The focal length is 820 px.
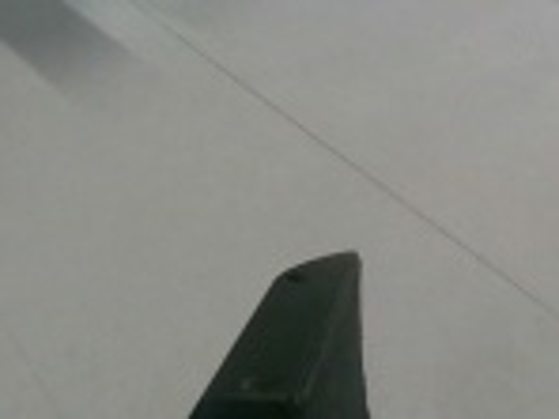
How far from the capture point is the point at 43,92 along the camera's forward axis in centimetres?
29.3

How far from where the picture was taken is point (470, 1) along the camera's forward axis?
26.4cm

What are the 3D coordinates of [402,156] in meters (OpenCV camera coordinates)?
(0.033, -0.014, 0.219)

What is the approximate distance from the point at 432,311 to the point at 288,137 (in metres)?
0.079

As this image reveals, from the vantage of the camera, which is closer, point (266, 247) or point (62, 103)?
point (266, 247)

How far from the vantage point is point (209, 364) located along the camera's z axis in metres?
0.188

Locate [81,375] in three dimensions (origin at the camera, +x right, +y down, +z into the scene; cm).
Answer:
(-4.3, 3.8, 19.7)

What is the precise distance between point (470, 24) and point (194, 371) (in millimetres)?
139

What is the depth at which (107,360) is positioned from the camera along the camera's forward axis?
19.8 centimetres

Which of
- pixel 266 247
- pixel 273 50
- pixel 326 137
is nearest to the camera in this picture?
pixel 266 247

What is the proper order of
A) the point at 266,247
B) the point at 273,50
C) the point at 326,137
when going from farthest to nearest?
the point at 273,50, the point at 326,137, the point at 266,247

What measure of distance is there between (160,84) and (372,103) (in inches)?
2.90

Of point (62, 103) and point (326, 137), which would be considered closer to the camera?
point (326, 137)

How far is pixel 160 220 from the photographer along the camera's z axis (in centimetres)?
22.9

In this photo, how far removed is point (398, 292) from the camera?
0.186 metres

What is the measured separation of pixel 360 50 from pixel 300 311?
0.184 meters

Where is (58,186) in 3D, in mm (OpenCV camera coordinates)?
(-60, -6, 253)

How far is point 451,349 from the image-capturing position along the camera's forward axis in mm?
170

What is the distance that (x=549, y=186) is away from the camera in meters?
0.194

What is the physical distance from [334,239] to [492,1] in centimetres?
10.8

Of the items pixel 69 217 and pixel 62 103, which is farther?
pixel 62 103

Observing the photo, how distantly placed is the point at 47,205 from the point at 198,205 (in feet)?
0.151

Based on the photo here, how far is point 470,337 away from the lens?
170mm
